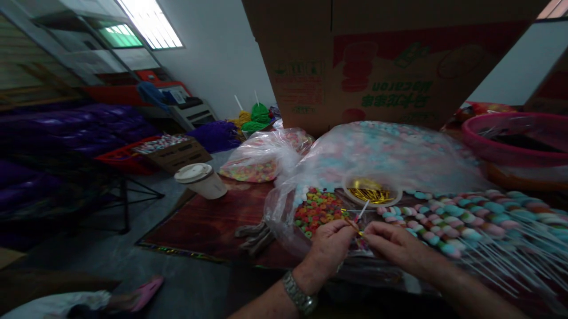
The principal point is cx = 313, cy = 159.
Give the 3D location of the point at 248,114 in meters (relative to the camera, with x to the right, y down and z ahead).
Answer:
(-0.878, -0.800, 1.916)

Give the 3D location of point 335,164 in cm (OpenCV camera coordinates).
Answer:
(7.8, 2.3, 50.1)

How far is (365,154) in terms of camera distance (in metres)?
0.51

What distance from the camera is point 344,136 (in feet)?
1.70

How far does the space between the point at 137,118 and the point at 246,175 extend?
6.856ft

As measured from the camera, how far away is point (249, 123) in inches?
72.16

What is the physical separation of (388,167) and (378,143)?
118 millimetres

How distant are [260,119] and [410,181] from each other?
1.83 meters

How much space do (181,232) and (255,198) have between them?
0.645 ft

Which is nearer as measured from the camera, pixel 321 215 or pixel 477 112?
pixel 321 215

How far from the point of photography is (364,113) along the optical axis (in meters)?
0.60

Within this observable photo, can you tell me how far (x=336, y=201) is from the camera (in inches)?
16.83

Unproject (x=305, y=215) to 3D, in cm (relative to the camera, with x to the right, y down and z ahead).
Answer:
(-2.3, 19.9, 37.9)

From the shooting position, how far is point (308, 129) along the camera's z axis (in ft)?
2.36

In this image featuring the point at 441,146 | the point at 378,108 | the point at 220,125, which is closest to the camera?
the point at 441,146

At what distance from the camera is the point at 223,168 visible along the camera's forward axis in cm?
55.8

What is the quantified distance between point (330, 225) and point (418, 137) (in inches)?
19.03

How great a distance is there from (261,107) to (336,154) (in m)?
1.72

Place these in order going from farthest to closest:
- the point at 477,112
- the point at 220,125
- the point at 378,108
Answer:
the point at 220,125 > the point at 477,112 > the point at 378,108

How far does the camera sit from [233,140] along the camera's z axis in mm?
1983

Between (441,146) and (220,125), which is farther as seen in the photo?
(220,125)

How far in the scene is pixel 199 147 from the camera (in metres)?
1.55
